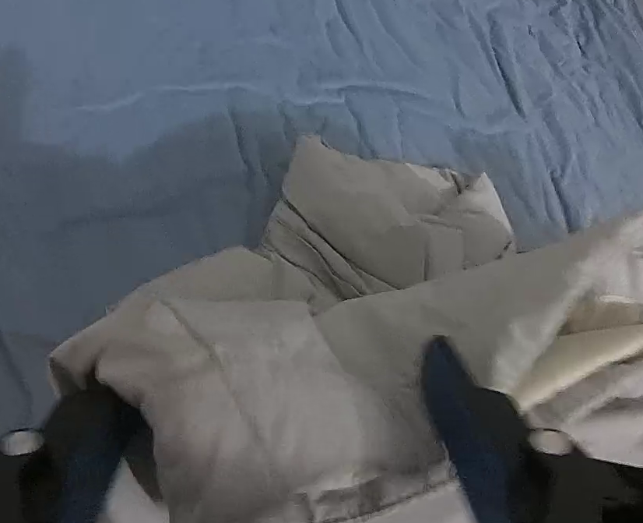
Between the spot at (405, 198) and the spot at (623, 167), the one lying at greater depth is the spot at (623, 167).
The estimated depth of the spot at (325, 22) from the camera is 0.524 m.
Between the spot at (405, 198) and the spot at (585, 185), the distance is 0.381 m.
